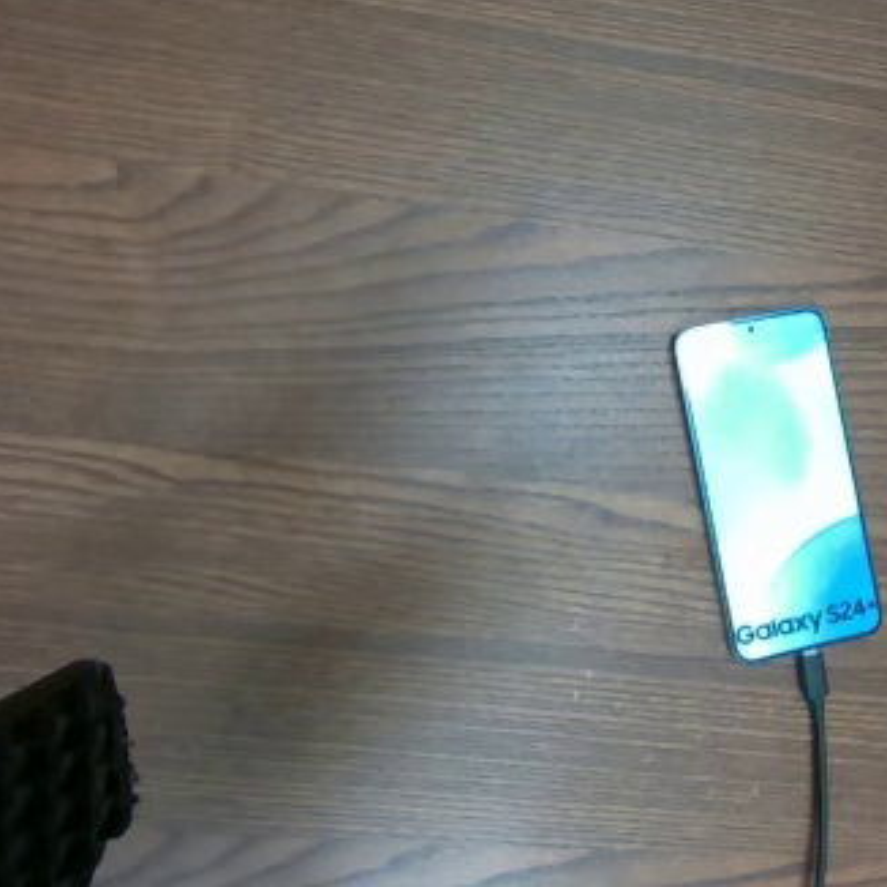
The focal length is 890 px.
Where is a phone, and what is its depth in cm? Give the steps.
Position in the image: (765, 423)
Endpoints: (745, 317), (809, 648)
Size in the image = sqrt((809 - 745)^2 + (648 - 317)^2) = 337 px
True size ≈ 15.8 cm
Depth = focal length * true size / size in the image = 890 * 15.8 / 337 = 41.7 cm
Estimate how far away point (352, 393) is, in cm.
39.5
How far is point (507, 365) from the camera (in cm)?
40.6
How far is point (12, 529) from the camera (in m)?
0.371
